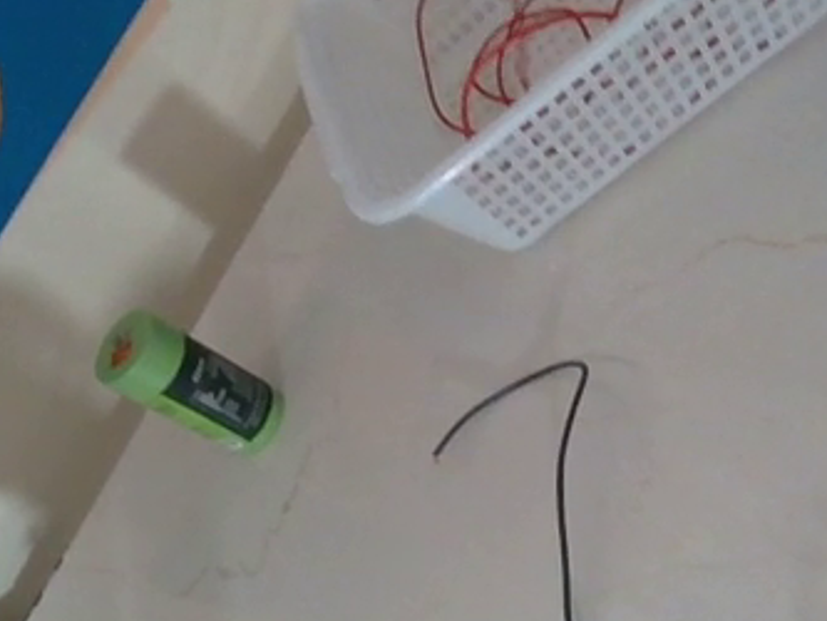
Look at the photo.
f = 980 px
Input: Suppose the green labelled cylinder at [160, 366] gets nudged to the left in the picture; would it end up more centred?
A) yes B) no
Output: B
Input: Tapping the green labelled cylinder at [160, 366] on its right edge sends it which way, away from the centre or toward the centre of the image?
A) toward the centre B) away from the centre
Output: B
